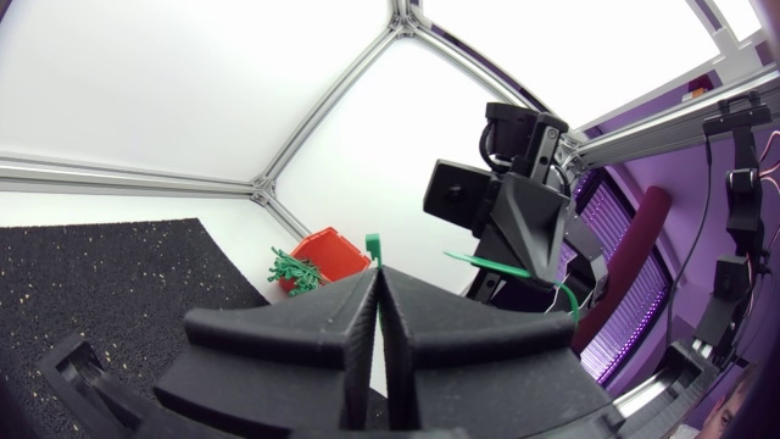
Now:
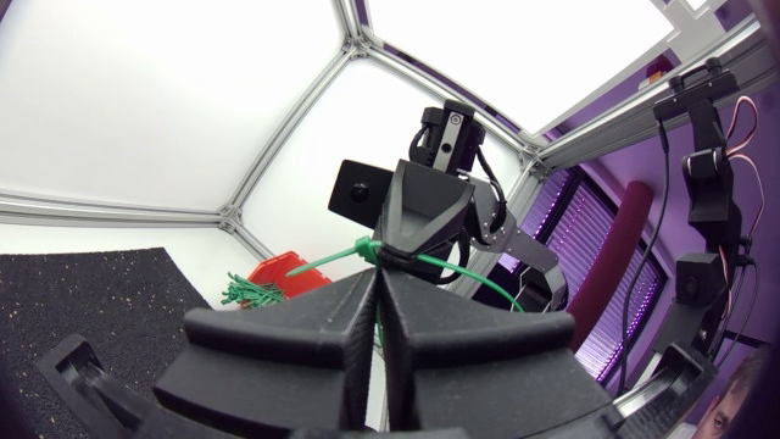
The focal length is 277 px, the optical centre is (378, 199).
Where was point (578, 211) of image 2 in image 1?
[596, 210]
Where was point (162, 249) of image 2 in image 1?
[197, 220]
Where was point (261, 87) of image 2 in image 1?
[308, 57]
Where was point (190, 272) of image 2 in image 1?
[226, 246]
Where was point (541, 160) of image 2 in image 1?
[580, 155]
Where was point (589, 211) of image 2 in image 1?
[607, 210]
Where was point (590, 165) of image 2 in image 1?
[613, 166]
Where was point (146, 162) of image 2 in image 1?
[183, 127]
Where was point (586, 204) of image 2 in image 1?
[605, 203]
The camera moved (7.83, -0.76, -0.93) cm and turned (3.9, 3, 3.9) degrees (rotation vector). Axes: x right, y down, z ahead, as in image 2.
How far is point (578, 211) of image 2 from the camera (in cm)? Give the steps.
Match in image 1: (596, 210)
Lens distortion: too large to triangulate
Estimated depth: about 229.8 cm
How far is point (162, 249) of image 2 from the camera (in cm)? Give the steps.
Match in image 1: (197, 220)
Lens distortion: too large to triangulate
Estimated depth: about 45.1 cm
